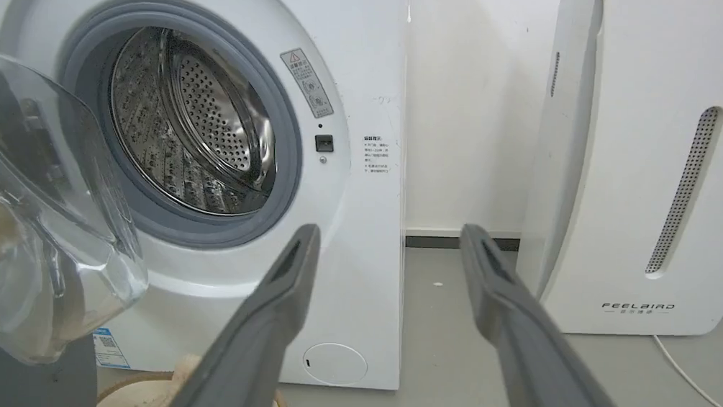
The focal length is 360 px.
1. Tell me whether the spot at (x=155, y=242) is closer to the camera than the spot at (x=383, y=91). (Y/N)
N
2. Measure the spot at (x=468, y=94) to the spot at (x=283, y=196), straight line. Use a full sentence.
The Euclidean distance from the spot at (x=468, y=94) to the spot at (x=283, y=196) measures 0.570 m.
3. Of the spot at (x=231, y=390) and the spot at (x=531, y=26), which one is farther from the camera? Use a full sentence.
Ranking the spot at (x=531, y=26) and the spot at (x=231, y=390) by depth, the farther comes out as the spot at (x=531, y=26).
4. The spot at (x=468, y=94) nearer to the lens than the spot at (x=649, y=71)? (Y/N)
N
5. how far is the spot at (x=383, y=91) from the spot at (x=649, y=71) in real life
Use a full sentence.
Between the spot at (x=649, y=71) and the spot at (x=383, y=91), the distance is 0.392 m.
